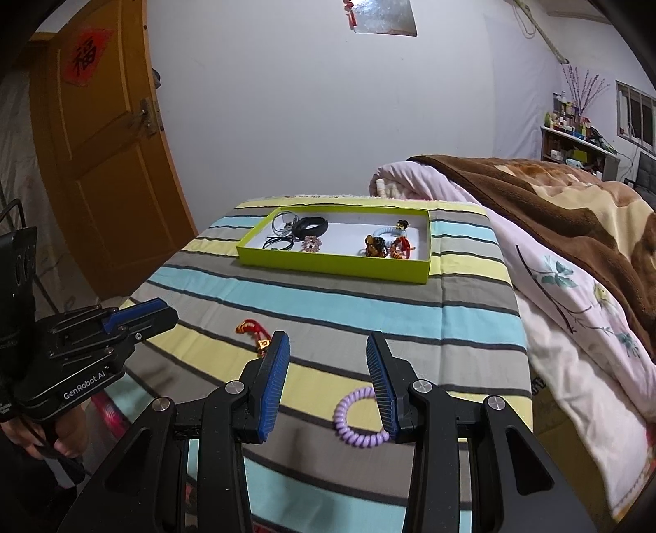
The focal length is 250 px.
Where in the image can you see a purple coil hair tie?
[360,418]

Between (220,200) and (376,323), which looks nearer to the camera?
(376,323)

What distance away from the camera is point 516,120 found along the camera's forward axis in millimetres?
1309

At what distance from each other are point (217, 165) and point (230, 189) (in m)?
0.17

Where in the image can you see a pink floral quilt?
(575, 311)

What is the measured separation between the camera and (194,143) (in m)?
1.14

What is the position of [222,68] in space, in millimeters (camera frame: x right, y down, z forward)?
(-543, -1034, 933)

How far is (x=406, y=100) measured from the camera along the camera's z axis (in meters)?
1.20

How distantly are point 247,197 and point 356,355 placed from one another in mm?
1344

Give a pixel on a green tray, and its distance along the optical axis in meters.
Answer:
[337,265], 0.320 meters

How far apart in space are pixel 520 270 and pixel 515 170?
52.9 cm

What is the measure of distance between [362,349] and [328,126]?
131.5cm

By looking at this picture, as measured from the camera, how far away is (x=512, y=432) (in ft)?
0.16

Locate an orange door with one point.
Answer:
(100, 164)

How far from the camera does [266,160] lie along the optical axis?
50.69 inches

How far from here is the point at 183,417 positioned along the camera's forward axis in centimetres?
6.2

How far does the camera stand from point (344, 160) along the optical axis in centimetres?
136.2

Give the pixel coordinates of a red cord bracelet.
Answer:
(253, 330)

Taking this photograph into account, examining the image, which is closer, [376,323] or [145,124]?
[376,323]

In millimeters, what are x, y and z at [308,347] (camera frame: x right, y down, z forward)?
(-20, 81, 245)

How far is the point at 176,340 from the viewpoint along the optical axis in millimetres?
268

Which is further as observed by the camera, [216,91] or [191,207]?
[191,207]
